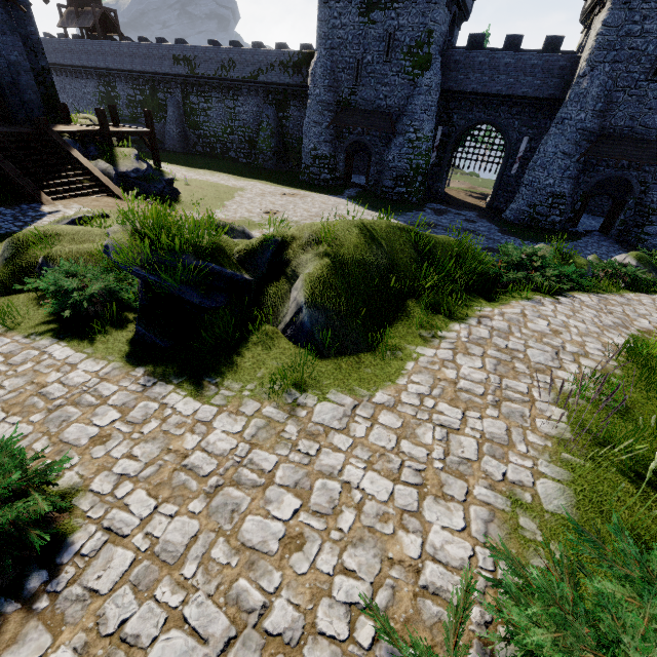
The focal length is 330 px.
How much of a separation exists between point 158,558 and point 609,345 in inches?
315

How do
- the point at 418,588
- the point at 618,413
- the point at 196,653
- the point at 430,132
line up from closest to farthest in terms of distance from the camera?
the point at 196,653, the point at 418,588, the point at 618,413, the point at 430,132

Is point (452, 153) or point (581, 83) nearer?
point (581, 83)

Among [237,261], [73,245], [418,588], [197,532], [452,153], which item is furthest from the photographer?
[452,153]

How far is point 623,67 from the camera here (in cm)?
2094

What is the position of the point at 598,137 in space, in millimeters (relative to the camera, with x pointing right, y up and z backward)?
(18900, 13377, -22953)

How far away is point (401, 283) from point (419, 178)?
25.6 m

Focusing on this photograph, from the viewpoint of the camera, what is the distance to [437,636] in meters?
2.62

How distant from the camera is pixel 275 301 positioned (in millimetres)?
6426

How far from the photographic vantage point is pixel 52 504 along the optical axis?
3.17 meters

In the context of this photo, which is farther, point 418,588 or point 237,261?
point 237,261

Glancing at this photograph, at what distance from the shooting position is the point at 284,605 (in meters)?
2.76

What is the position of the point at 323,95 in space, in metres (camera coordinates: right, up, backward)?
(-0.40, 20.17, -28.50)

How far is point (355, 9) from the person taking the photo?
25156 millimetres

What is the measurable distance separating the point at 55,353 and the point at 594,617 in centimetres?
741

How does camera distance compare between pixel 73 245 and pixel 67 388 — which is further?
pixel 73 245

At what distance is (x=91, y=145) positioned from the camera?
17.5 metres

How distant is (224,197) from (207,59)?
21.9 m

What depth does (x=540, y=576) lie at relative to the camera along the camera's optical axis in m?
2.16

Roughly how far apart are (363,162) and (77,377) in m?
39.1

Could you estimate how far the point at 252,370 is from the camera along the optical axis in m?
5.30

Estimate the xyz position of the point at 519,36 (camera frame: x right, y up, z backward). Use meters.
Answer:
(15.78, 24.07, -27.08)

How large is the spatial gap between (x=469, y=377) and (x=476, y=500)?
209 cm
